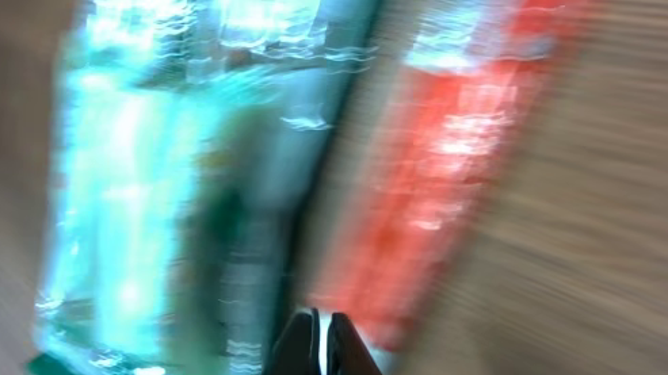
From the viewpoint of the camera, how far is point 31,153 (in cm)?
25.0

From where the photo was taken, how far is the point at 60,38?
226mm

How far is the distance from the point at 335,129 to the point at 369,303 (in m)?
0.057

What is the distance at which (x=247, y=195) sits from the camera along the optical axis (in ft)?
0.451

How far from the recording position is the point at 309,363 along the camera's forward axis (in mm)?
71

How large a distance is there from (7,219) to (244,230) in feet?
0.727

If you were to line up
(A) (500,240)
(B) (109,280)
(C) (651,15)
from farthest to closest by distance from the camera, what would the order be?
(B) (109,280) → (A) (500,240) → (C) (651,15)

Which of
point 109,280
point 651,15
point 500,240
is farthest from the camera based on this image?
point 109,280

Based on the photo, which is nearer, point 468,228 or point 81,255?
point 468,228

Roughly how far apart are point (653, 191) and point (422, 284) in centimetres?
6.6

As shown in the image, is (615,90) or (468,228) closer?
(615,90)

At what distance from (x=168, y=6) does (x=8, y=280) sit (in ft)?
0.764

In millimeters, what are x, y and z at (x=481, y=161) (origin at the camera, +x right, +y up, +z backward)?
(40, 7, -121)

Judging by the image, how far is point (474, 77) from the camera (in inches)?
4.67

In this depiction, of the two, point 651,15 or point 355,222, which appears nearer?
point 651,15

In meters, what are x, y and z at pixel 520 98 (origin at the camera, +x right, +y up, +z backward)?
(0.049, 0.024, -0.116)

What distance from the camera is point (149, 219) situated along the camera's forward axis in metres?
0.132

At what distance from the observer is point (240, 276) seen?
146 millimetres

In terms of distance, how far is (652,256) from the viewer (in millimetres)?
109

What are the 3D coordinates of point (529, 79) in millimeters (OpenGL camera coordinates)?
(51, 28, -115)

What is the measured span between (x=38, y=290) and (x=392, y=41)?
10.07 inches

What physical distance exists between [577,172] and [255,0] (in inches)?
4.23

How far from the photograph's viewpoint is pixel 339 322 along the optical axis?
8.6 cm
